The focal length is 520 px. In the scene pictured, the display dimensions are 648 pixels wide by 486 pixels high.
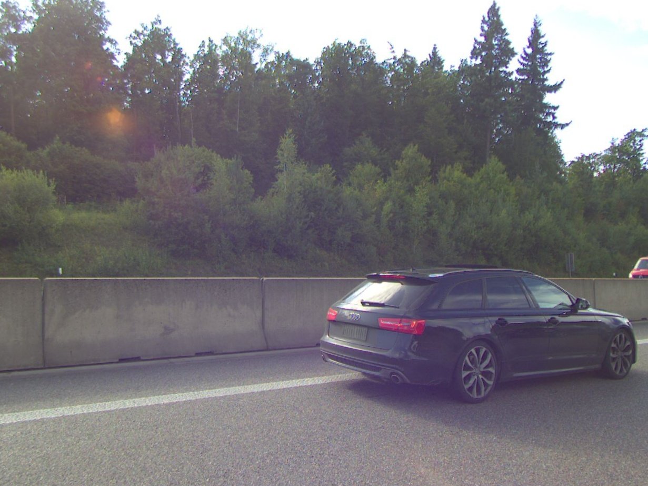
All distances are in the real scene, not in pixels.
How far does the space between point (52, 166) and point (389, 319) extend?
35308 mm

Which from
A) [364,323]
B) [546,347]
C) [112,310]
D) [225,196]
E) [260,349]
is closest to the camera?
[364,323]

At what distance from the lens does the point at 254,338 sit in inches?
336

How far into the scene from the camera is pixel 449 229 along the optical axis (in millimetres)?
45723

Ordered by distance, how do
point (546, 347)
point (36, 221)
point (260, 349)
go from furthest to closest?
point (36, 221) → point (260, 349) → point (546, 347)

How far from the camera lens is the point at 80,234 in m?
28.5

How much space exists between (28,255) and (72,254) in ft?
7.07

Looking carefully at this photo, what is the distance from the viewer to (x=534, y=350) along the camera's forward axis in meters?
6.48

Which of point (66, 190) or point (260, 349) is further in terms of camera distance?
point (66, 190)

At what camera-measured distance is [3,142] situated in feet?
110

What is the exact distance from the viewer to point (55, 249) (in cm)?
2650

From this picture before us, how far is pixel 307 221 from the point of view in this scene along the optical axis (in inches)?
1504

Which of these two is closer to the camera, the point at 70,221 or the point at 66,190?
the point at 70,221

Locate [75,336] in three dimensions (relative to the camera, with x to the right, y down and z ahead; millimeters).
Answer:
(-3464, 1250, 6831)

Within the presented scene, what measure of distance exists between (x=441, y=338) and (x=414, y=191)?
3817cm

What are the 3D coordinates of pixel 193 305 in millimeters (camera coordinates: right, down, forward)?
(-2071, 954, 7997)

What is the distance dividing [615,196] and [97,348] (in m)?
89.4

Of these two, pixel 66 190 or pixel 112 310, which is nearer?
pixel 112 310

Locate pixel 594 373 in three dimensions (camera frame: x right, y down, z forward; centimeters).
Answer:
(367, 172, 761)

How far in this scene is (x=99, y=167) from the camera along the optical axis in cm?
3738

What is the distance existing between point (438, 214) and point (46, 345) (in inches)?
1785

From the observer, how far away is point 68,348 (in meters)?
6.70

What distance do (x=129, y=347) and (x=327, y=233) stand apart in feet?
105
